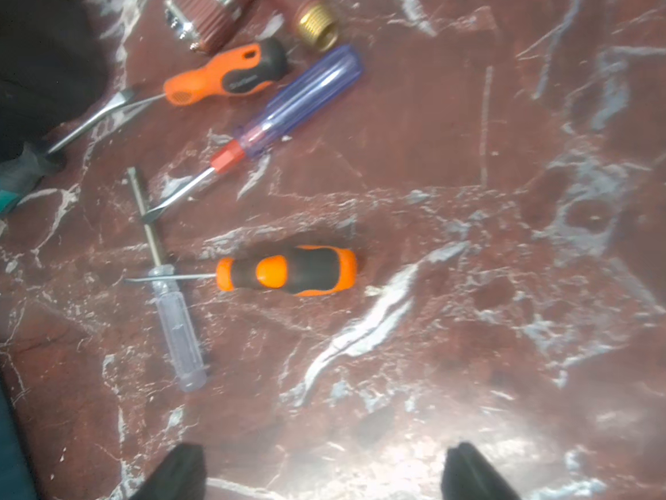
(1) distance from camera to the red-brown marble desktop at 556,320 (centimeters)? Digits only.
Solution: 19.5
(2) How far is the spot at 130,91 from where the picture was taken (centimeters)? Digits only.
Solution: 27.0
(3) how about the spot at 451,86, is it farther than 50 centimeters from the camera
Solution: No.
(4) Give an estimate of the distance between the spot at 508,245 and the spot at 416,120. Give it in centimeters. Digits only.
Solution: 8.0
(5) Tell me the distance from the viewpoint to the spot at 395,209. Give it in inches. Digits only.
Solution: 8.6
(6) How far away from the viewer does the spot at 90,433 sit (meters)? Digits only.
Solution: 0.268
